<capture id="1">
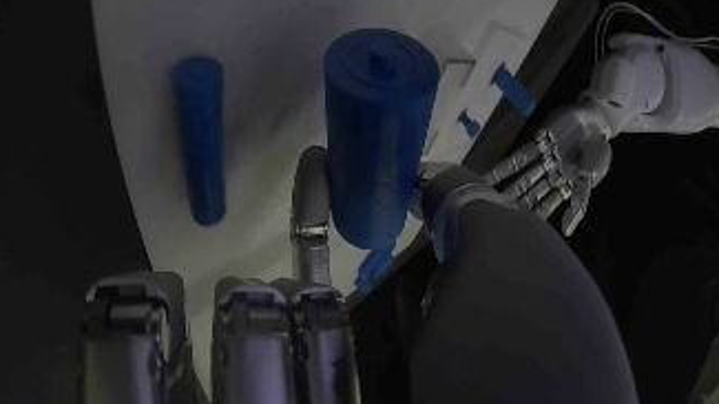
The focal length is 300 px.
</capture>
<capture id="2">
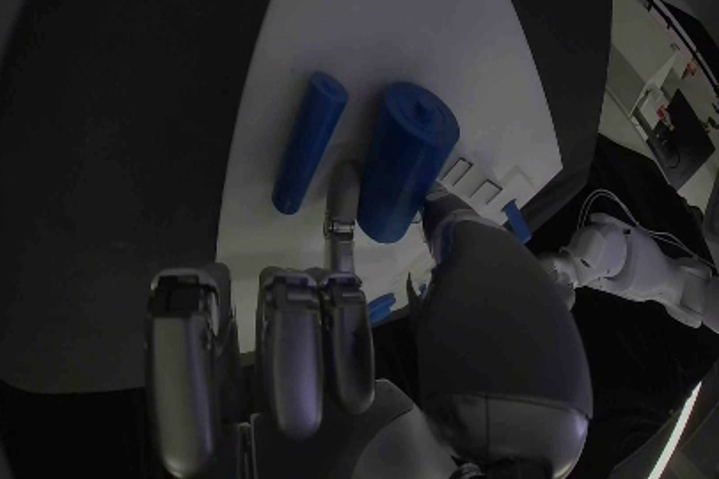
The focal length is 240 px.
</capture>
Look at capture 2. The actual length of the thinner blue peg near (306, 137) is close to 5 centimeters.
